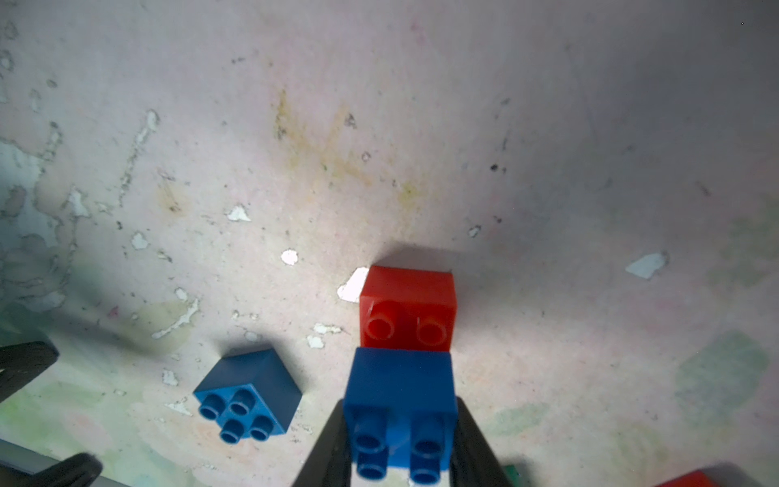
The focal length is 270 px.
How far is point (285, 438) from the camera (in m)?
0.162
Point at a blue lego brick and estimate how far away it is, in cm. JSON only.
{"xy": [401, 401], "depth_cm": 7.5}
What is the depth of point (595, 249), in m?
0.095
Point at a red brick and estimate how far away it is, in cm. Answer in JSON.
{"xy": [409, 307], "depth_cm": 8.6}
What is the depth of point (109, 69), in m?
0.088
